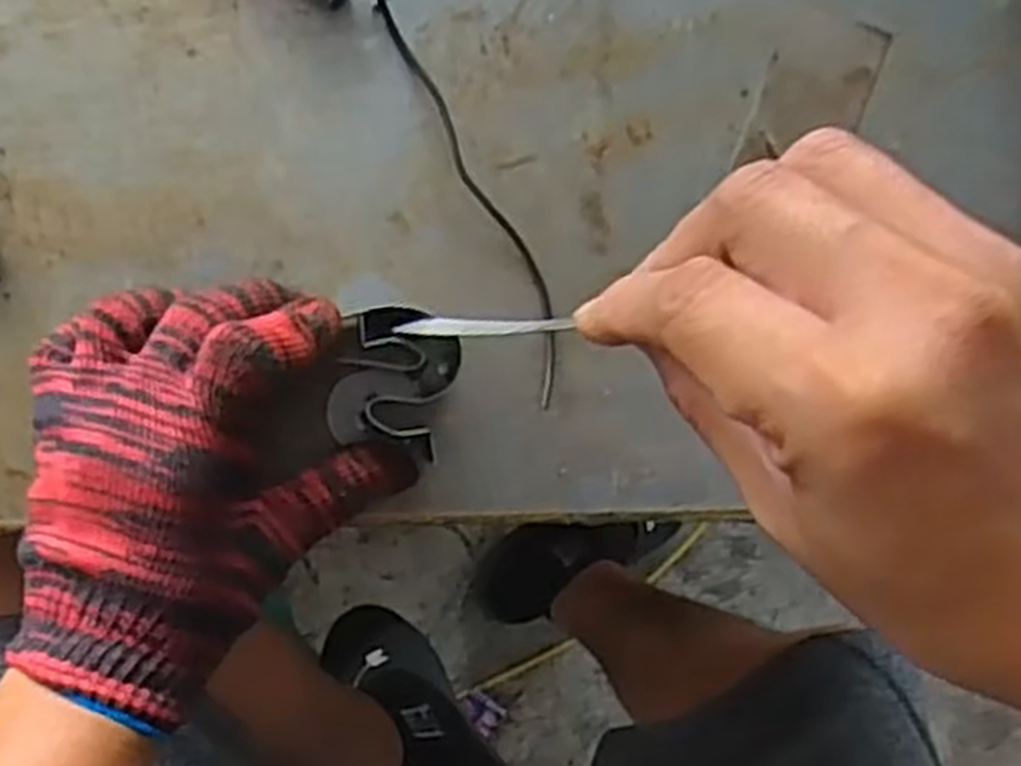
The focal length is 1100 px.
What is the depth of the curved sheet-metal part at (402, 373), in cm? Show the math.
Edge pixels: (410, 306), (381, 440)
Real span ≈ 4.8 cm
Span in pixels = √((410 − 381)² + (440 − 306)²) = 137 px
Depth = focal length × real span / span in pixels = 1100 × 4.8 / 137 = 38.5 cm
